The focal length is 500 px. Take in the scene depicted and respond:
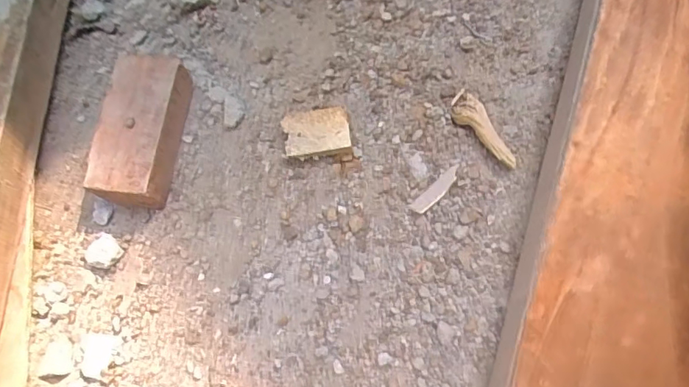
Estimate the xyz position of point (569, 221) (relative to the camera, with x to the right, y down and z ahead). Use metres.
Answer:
(0.153, 0.019, 0.344)

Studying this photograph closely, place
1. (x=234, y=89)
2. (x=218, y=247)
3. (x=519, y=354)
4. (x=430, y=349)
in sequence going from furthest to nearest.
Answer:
(x=234, y=89)
(x=218, y=247)
(x=430, y=349)
(x=519, y=354)

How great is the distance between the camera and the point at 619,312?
1.076 ft

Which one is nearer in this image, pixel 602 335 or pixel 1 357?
pixel 602 335

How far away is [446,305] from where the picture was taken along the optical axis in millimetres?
375

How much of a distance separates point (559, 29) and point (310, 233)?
0.286 metres

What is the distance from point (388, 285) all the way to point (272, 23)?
274mm

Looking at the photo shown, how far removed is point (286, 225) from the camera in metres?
0.415

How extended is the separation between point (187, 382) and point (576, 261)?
0.294m

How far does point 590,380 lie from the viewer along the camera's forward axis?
31.4 cm

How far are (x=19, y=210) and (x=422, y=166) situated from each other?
330 millimetres

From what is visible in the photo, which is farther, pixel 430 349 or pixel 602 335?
pixel 430 349

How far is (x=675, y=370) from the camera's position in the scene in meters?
0.319

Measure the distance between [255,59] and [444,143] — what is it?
0.193 metres

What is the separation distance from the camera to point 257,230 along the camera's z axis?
1.378ft

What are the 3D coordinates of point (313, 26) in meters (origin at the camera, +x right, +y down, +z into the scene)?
(-0.029, -0.159, 0.480)

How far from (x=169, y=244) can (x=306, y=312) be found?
5.10 inches

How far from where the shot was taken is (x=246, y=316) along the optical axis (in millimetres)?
398

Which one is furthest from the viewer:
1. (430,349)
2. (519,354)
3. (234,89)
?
(234,89)

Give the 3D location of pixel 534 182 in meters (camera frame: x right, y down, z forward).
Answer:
(0.154, -0.009, 0.411)

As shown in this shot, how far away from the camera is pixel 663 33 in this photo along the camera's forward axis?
386 millimetres

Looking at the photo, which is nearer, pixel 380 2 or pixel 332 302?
pixel 332 302

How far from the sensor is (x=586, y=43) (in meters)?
0.391
